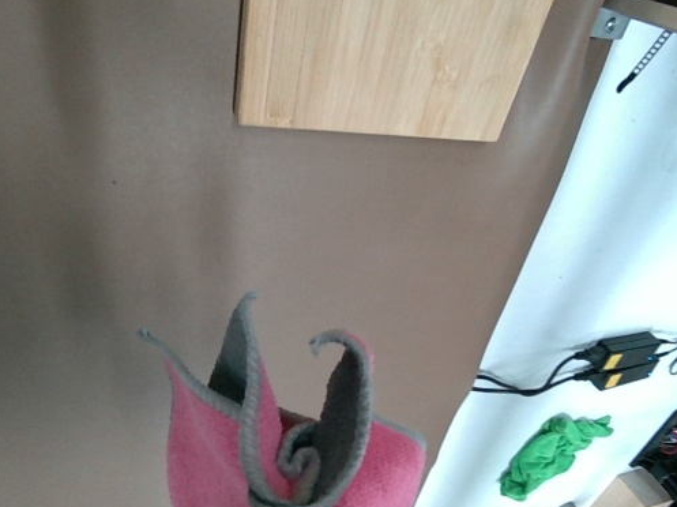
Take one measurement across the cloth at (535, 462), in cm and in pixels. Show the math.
Actual size ≈ 20.3 cm
Edges: (501, 491), (587, 420)
Size in the image = √((587 - 501)² + (491 - 420)²) = 112 px
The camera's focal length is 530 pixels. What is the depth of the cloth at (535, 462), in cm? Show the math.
Depth = focal length · actual size / size in the image = 530 · 20.3 / 112 = 96.1 cm
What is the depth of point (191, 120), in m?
0.38
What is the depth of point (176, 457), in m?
0.17
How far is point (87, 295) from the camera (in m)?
0.44
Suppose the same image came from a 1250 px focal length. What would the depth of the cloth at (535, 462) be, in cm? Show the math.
Depth = focal length · actual size / size in the image = 1250 · 20.3 / 112 = 226.6 cm
